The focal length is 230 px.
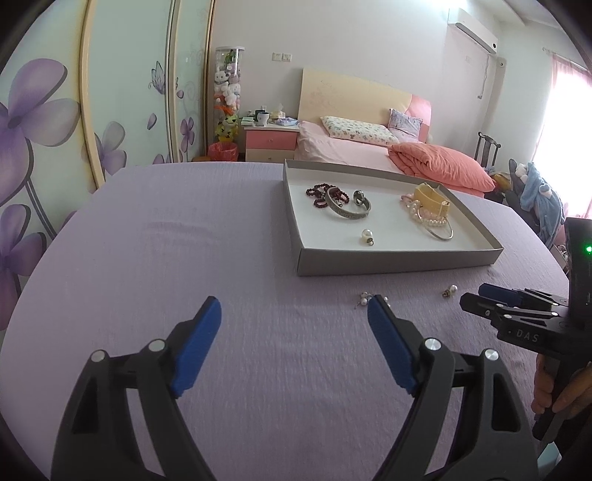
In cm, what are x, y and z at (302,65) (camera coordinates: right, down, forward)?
(7.3, -162.6, 163.4)

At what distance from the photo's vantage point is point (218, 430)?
0.101 m

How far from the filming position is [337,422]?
11.5cm

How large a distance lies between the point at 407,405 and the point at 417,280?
0.139 metres

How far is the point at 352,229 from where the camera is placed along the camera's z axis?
0.277m

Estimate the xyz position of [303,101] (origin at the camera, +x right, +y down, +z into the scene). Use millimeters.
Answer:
(83, -1294, 1816)

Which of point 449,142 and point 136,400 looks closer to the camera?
point 136,400

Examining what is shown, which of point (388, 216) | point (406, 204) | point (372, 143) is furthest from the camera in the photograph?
point (372, 143)

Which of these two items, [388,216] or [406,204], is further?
[406,204]

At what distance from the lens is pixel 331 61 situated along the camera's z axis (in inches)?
63.70

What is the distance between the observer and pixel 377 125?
76.33 inches

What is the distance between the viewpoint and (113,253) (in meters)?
0.197

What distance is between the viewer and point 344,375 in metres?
0.143

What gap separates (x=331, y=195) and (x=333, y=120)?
1.782 m

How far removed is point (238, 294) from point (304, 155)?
5.014ft

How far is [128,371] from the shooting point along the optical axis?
0.055m

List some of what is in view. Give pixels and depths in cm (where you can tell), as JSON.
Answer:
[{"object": "pink bed", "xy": [355, 151], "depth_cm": 148.6}, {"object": "grey tray", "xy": [400, 265], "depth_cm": 21.6}, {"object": "nightstand", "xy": [272, 142], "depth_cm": 179.7}, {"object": "purple-covered table", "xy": [166, 241], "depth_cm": 22.3}, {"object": "pearl earring", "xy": [367, 235], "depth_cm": 25.7}, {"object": "small cluster earring", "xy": [365, 300]}]

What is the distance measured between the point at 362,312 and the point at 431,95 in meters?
2.808
